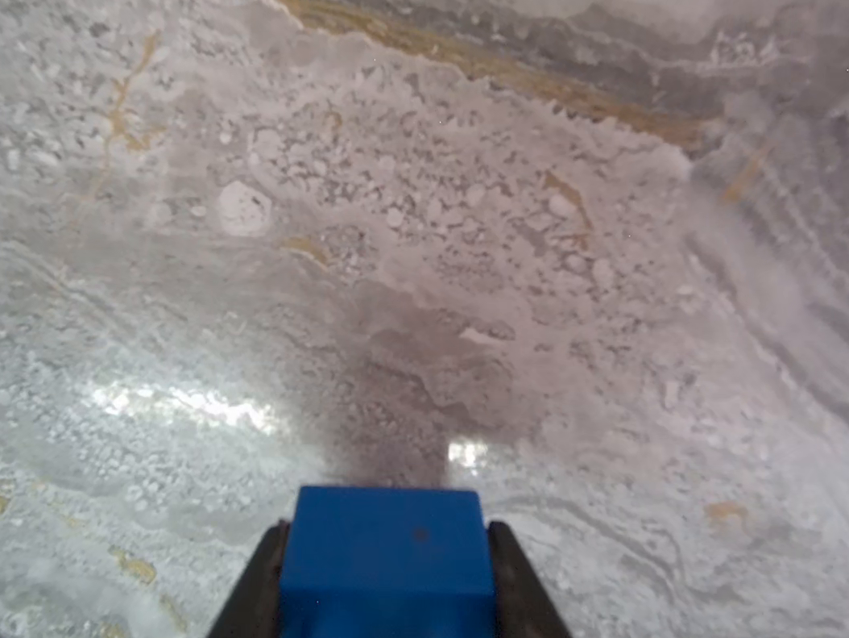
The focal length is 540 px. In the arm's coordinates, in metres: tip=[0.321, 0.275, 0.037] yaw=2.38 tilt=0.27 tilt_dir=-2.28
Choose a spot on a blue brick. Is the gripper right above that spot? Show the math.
Blue brick: pixel (387, 564)
Where the gripper would land: (382, 556)
Error right in the image ≈ 0.000 m
Error up in the image ≈ 0.011 m
Image right, in the arm's axes = (cos(yaw), sin(yaw)) = (cos(2.38), sin(2.38)) = (-0.724, 0.690)
Image up, in the arm's axes = (-sin(yaw), cos(yaw)) = (-0.690, -0.724)
Move = error right × image right + error up × image up = 0.000 × (-0.724, 0.690) + 0.011 × (-0.690, -0.724) = (-0.008, -0.008) m
Target = tip + move = (0.321, 0.275) + (-0.008, -0.008) = (0.313, 0.267) m
Length of the move = √((-0.008)² + (-0.008)²) = 0.011 m
Lined up (within 0.02 m)? 0.011 < 0.02, so yes
